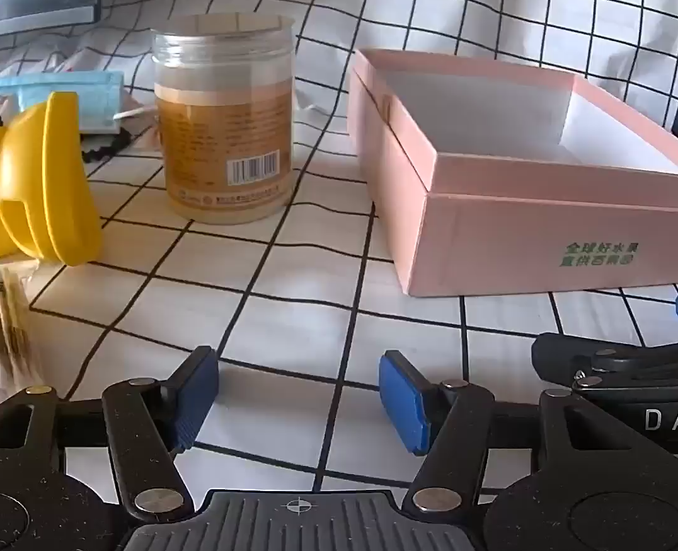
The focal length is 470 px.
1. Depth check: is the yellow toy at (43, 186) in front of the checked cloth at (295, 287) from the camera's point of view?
yes
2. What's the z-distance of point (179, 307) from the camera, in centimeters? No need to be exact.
19 cm
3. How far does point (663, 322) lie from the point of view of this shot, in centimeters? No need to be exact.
20 cm
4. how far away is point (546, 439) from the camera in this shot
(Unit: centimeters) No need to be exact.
7 cm
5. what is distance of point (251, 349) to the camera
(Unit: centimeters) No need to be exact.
18 cm
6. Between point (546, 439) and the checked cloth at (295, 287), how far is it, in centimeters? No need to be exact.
15 cm
